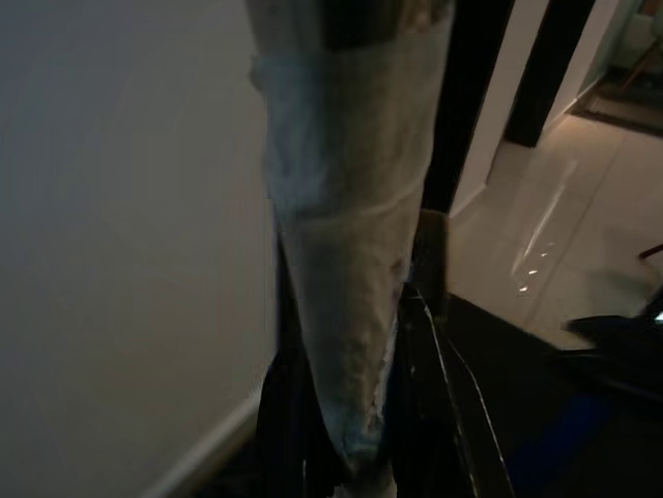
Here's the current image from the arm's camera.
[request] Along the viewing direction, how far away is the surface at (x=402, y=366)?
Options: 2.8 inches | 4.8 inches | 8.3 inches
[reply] 2.8 inches
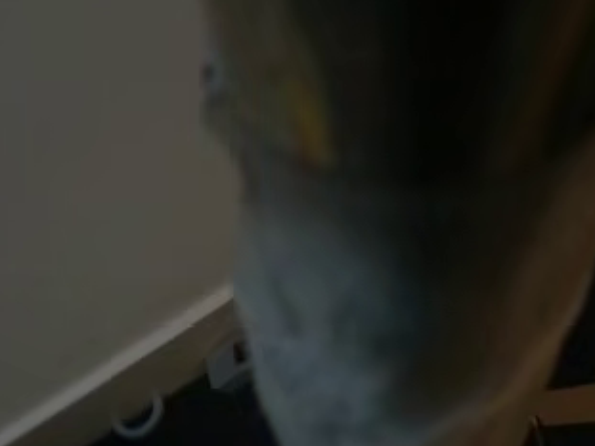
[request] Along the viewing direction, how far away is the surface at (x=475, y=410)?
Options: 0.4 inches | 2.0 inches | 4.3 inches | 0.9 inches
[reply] 2.0 inches
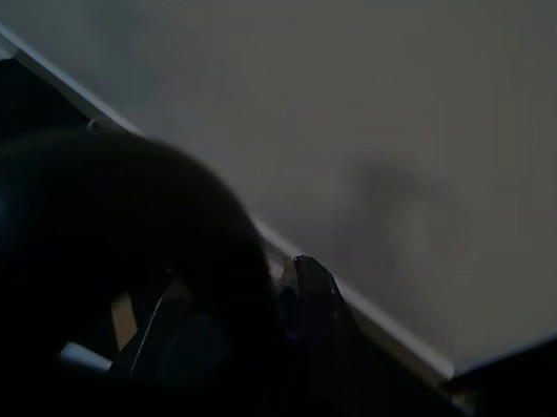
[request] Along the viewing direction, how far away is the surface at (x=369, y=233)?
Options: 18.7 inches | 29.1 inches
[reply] 18.7 inches
